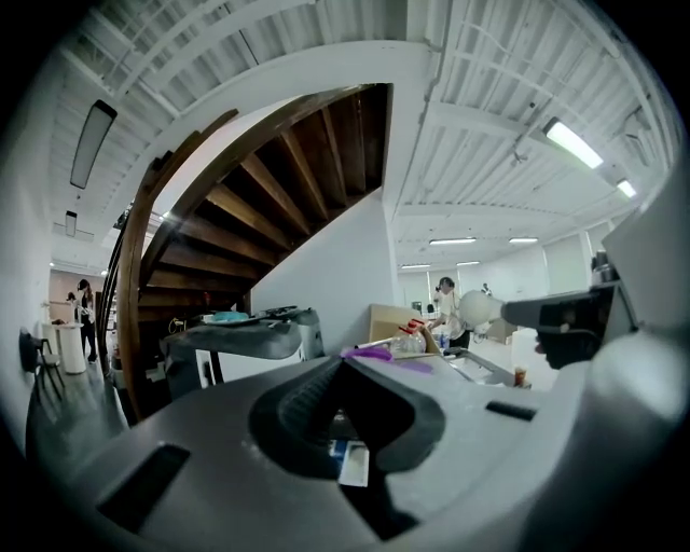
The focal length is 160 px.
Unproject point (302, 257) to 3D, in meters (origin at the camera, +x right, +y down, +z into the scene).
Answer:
(-0.459, -0.221, 1.863)

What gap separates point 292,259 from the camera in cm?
187.2

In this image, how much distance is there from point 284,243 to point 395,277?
4.619 feet

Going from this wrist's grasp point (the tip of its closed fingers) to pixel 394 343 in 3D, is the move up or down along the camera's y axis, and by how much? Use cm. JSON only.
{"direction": "down", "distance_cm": 44.9}

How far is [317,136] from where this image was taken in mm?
866

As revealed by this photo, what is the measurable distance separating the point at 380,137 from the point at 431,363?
1.728 m

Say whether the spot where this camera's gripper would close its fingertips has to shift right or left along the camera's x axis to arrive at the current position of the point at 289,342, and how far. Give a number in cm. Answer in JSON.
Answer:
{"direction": "left", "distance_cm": 24.1}

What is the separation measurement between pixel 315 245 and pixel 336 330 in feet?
3.294

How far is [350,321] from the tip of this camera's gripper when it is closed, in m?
1.712

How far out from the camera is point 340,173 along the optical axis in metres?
1.298

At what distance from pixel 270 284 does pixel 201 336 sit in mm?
1390

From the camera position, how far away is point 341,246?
72.52 inches

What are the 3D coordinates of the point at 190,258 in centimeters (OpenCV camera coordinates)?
(-114.8, -13.6, 96.7)

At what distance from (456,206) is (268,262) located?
3.038 m

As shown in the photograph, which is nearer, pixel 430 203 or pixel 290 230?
pixel 290 230

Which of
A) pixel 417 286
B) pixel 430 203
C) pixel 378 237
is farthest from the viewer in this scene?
pixel 417 286

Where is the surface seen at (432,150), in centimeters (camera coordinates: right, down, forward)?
(94.5, -130.7, 130.8)

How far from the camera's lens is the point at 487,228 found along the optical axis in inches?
120.11

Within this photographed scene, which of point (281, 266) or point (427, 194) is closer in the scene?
point (281, 266)

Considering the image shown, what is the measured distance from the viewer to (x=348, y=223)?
1858mm

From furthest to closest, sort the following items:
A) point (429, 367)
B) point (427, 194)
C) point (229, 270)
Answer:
point (427, 194) > point (229, 270) > point (429, 367)

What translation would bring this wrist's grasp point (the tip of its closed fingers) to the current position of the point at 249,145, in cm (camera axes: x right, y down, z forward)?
(-48.3, -73.1, 52.7)

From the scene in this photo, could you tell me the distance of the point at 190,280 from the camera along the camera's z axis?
113.2cm

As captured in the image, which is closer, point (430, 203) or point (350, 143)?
point (350, 143)

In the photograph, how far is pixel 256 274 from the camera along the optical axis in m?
1.817

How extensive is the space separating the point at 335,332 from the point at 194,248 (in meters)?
1.561

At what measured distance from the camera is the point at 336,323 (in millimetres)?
1767
